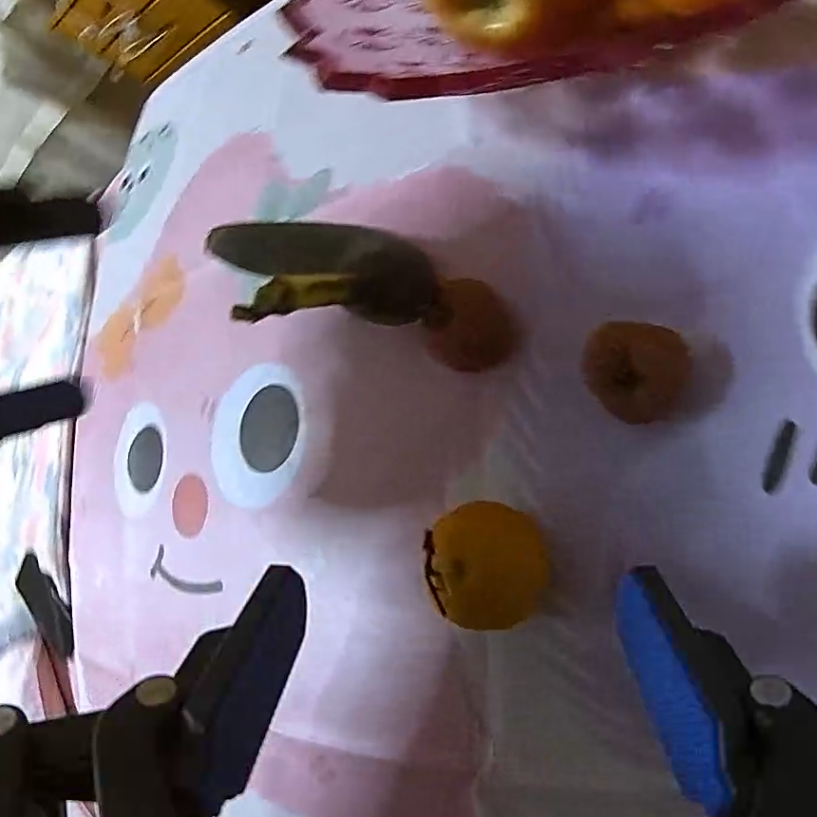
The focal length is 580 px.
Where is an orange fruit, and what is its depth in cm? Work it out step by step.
Pixel: (486, 564)
Endpoints: (487, 501), (487, 632)
Size in the image = 632 - 501 = 131 px
Actual size: about 3.9 cm
Depth = focal length * actual size / size in the image = 580 * 3.9 / 131 = 17.3 cm
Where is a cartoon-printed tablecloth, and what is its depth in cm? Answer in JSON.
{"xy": [790, 528], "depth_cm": 15.2}
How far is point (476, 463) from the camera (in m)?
0.206
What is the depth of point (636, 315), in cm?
18.7
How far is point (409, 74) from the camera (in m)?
0.169
